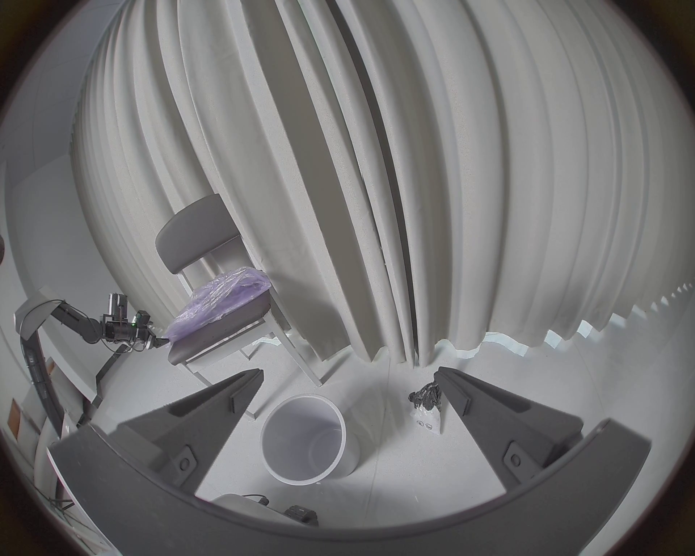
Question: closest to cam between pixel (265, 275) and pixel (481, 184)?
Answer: pixel (481, 184)

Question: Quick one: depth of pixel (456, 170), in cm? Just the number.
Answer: 34.4

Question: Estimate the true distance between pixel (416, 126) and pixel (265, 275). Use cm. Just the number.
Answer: 54.2

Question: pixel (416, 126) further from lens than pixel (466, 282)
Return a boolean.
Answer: false

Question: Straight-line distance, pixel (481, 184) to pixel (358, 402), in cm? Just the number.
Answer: 75.6

